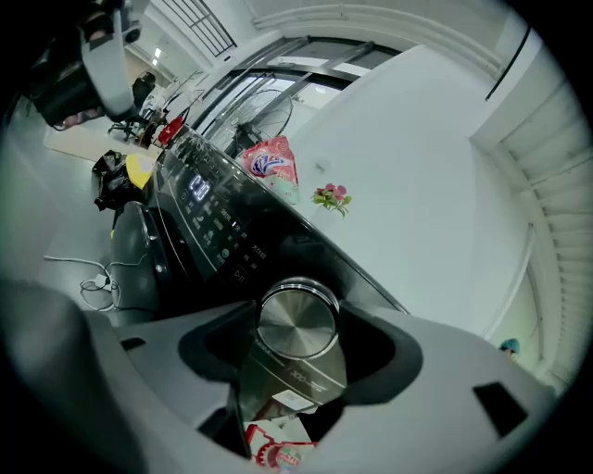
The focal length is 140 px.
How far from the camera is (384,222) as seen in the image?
30.05 inches

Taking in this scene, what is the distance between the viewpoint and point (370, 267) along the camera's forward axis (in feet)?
2.51

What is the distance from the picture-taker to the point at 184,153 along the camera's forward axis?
183 millimetres

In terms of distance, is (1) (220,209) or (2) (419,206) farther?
(2) (419,206)

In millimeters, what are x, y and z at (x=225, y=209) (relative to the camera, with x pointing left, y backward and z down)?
(71, -134, -25)

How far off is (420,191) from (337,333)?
3.414ft

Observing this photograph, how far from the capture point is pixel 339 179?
0.87m

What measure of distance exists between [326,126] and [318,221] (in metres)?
0.96

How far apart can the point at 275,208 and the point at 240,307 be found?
0.274 feet

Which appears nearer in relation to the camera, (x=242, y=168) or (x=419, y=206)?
(x=242, y=168)

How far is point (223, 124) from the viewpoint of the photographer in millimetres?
1705

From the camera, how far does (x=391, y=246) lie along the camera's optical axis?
739 mm

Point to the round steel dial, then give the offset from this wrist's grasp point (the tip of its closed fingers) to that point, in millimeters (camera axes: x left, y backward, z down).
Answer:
(297, 320), offset (-9, 15, 10)

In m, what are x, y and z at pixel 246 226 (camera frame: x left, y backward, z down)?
(0.045, -0.126, -0.007)

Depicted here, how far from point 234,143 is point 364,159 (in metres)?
0.91

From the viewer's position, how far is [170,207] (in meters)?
0.16

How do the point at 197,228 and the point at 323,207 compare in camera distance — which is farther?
the point at 323,207

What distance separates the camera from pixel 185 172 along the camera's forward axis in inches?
6.58
